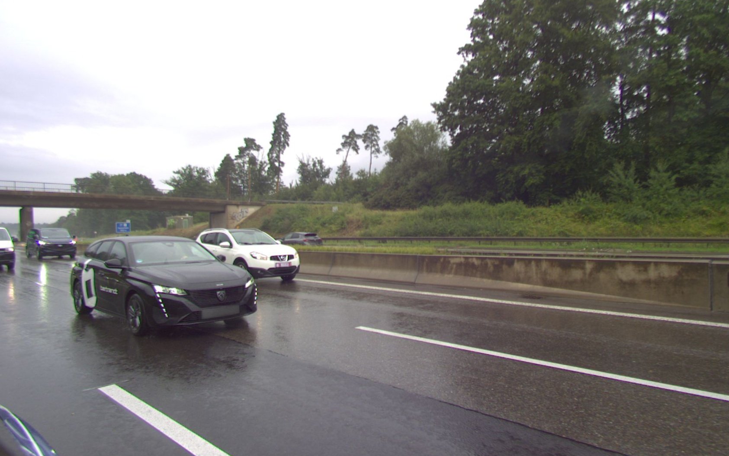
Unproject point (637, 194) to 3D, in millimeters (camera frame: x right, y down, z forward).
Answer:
(25109, -2970, 39113)

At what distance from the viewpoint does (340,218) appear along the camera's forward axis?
2152 inches

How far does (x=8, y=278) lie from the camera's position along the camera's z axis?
53.5 ft

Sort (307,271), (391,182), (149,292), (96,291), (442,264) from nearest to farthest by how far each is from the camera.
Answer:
1. (149,292)
2. (96,291)
3. (442,264)
4. (307,271)
5. (391,182)

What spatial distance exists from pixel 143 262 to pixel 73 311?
1.65 metres

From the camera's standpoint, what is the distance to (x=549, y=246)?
31.3 m

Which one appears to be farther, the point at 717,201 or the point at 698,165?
the point at 698,165

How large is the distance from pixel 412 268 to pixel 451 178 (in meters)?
47.8

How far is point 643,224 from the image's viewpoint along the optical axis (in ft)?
100

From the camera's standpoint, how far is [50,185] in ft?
169

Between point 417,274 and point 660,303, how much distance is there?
18.8ft

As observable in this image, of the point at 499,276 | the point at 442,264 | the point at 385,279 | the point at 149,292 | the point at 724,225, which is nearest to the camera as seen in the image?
the point at 149,292

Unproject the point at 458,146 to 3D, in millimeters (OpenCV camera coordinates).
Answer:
(10825, -9069, 49043)

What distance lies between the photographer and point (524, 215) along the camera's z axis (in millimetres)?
37402

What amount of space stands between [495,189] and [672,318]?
135ft

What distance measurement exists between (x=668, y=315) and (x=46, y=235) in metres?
34.7

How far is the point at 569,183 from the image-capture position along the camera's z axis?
4378cm

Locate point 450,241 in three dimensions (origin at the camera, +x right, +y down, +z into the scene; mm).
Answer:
(7384, 1101, 36907)

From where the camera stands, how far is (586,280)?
8963mm

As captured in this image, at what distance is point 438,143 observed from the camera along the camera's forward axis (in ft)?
189

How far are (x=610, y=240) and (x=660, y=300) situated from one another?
75.9ft

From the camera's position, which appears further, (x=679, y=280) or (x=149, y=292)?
(x=679, y=280)

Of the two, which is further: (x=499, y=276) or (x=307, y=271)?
(x=307, y=271)
